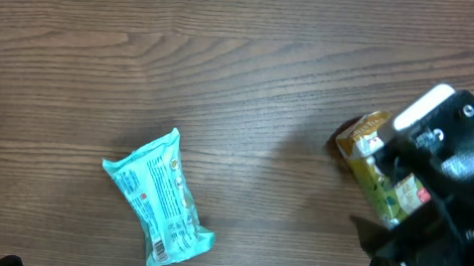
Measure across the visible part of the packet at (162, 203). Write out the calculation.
Real size ≈ 11.8 cm
Edges: (140, 148), (186, 259)
Size in the image = √((186 - 140)² + (259 - 148)²) = 120 px
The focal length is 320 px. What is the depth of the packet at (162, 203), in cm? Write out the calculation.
Depth = focal length × real size / size in the image = 320 × 11.8 / 120 = 31.5 cm
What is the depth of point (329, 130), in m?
0.342
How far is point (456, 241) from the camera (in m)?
0.185
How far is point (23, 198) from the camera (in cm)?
34.7
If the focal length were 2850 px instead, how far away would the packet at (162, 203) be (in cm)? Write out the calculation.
Depth = focal length × real size / size in the image = 2850 × 11.8 / 120 = 280.2 cm
